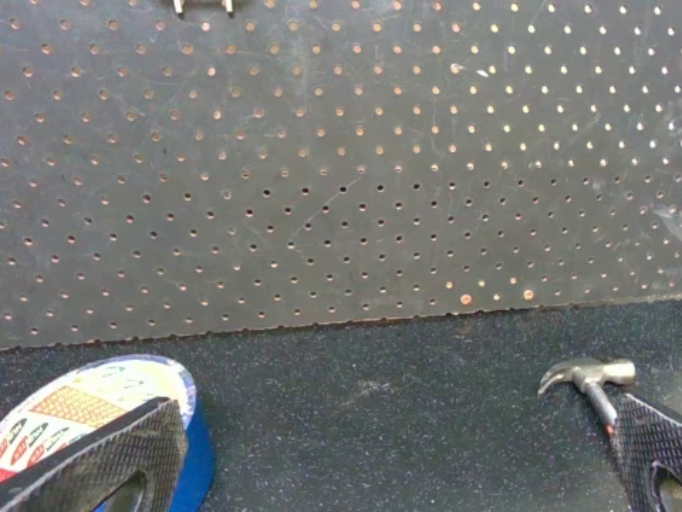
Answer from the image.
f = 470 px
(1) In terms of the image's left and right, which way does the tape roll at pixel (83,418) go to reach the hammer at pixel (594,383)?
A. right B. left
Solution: A.
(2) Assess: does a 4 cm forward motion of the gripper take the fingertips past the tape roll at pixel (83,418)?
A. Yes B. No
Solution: B.
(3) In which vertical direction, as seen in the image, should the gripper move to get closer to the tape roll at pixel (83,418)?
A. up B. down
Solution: B.
